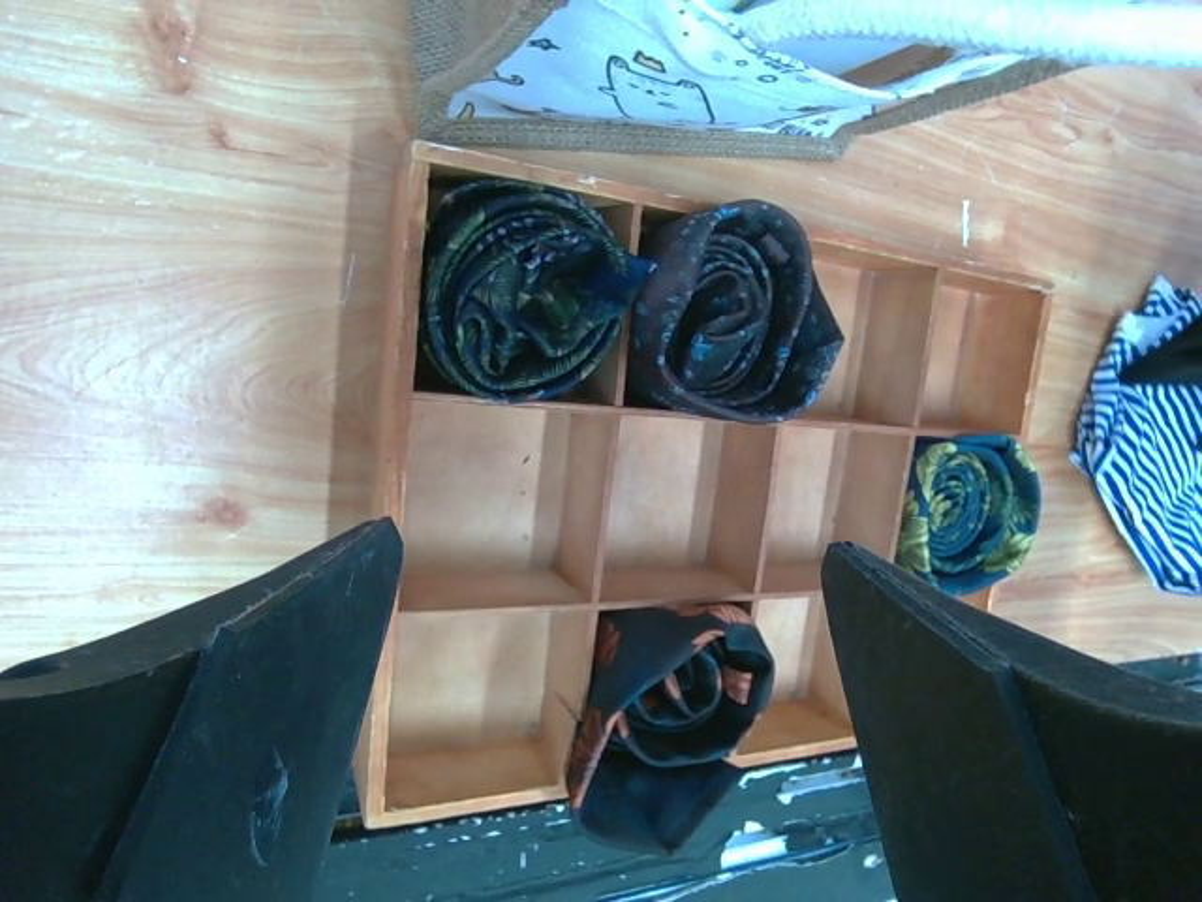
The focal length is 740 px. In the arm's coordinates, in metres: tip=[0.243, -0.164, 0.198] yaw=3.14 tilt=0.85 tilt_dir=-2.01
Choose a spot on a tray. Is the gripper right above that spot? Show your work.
Tray: at (498, 500)
Where the gripper would land: (430, 448)
Offset right in the image ~ 0.030 m
Offset up in the image ~ -0.025 m
Image right, in the arm's axes = (cos(yaw), sin(yaw)) = (cos(3.14), sin(3.14)) = (-1.000, 0.002)
Image up, in the arm's axes = (-sin(yaw), cos(yaw)) = (-0.002, -1.000)
Move = offset right * image right + offset up * image up = 0.030 * (-1.000, 0.002) + (-0.025) * (-0.002, -1.000) = (-0.030, 0.025) m
Target = tip + move = (0.243, -0.164) + (-0.030, 0.025) = (0.213, -0.139) m
Length of the move = sqrt((-0.030)**2 + 0.025**2) = 0.039 m
Lined up (within 0.02 m)? 0.039 >= 0.02, so no
